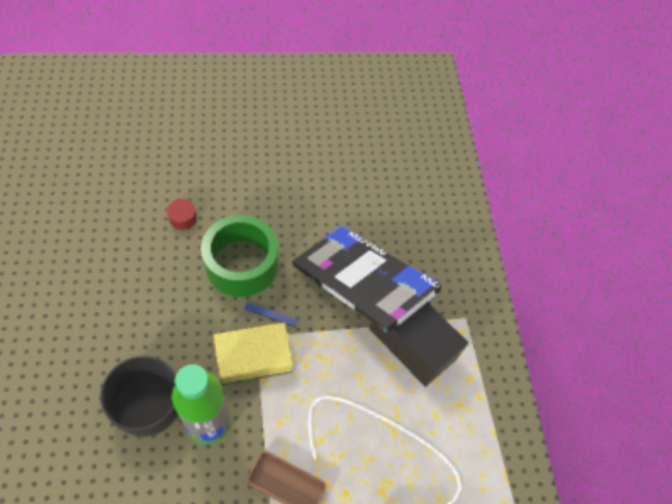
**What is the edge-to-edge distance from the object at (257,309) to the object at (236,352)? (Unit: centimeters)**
1.1

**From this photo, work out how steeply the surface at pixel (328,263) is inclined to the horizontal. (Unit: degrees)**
23

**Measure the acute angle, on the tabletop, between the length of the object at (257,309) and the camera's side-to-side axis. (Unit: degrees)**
19

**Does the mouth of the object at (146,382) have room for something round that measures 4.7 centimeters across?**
Yes.

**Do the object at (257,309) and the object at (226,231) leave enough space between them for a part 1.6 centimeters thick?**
No.

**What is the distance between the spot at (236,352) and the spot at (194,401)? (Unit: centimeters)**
14.5

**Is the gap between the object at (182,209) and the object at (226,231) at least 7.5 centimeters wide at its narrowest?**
No.

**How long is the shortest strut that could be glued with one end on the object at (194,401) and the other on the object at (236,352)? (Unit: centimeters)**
2.3

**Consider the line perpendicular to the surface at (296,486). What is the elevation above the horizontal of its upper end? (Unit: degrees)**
90

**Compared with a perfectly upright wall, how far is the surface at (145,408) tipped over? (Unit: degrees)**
90

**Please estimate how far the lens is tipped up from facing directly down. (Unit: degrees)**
32

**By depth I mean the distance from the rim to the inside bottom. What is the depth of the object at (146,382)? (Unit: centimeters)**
4.6

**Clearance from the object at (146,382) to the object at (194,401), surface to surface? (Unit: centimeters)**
0.7

